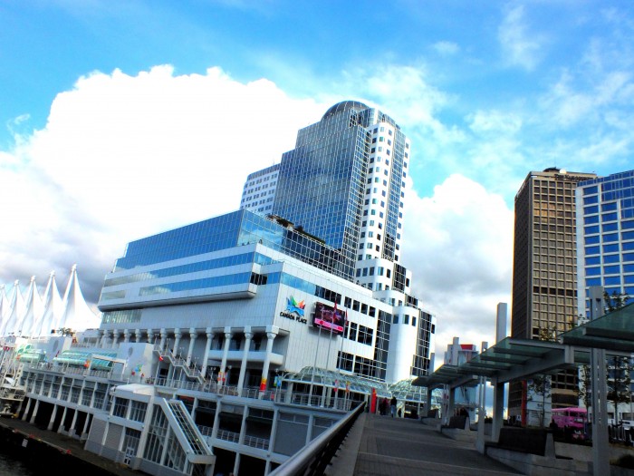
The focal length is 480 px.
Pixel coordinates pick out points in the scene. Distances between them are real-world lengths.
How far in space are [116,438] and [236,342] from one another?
2013cm

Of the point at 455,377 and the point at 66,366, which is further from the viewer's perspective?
the point at 66,366

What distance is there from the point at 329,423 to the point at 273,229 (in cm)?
3683

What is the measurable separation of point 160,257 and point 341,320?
33039mm

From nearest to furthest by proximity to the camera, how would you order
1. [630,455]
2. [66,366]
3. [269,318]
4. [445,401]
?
[630,455] < [445,401] < [269,318] < [66,366]

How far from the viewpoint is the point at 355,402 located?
4294 centimetres

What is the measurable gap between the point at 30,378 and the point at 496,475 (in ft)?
276

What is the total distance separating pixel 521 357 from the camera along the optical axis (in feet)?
57.3

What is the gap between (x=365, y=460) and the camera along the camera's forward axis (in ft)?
37.6

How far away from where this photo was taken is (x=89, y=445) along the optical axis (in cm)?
5372

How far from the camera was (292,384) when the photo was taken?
60188mm

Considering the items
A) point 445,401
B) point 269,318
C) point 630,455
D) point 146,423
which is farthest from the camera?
point 269,318

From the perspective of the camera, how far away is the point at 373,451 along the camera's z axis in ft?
45.0

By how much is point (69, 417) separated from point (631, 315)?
76699 mm

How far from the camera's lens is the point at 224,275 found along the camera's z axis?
65.8 m

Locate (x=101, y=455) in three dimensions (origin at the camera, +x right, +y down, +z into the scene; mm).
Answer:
(-22752, 22991, 51125)

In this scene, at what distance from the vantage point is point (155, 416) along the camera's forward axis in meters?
47.3

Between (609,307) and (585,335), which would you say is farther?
(609,307)

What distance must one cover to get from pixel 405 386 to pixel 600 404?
55.8 meters

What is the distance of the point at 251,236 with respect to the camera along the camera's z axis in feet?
223

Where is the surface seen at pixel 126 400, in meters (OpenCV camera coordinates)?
(-20.66, 17.57, 52.38)

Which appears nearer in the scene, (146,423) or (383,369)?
(146,423)

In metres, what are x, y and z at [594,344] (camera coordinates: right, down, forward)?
(7.66, 2.92, 13.34)
